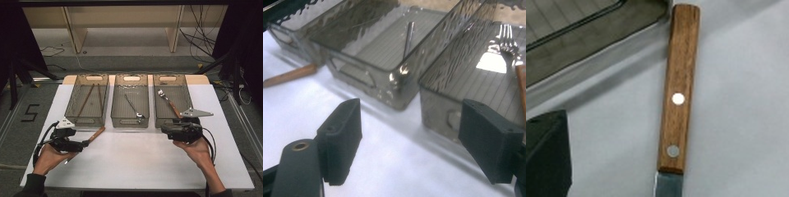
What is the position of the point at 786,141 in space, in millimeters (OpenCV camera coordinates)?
(69, 23, 169)

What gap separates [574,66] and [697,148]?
82 mm

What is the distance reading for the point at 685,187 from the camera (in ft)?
0.511

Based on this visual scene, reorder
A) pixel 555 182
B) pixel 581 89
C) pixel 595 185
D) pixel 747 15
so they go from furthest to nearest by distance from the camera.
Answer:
1. pixel 747 15
2. pixel 581 89
3. pixel 595 185
4. pixel 555 182

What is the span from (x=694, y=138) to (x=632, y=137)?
3.2 cm

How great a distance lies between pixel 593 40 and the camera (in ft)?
0.566

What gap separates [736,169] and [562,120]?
3.94 inches

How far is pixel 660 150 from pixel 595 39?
0.068 meters

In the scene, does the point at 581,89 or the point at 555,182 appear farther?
the point at 581,89

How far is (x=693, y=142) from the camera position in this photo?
0.166 m

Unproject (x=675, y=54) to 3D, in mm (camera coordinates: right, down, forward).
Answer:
(10, -24, 175)

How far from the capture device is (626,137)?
16.6 cm

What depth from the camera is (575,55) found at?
17.3 cm

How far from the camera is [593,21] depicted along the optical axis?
0.523 ft

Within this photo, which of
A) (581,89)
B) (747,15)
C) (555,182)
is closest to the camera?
(555,182)

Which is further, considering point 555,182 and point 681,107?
point 681,107

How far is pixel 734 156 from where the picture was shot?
0.537 ft

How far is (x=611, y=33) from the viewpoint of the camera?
0.577ft

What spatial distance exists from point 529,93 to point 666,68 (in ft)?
0.244

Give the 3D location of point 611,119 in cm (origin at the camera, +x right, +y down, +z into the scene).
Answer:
(-2.4, 1.1, 16.9)

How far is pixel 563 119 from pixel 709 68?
111 mm

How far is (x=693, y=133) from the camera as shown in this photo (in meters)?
0.168

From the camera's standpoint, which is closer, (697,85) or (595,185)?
(595,185)
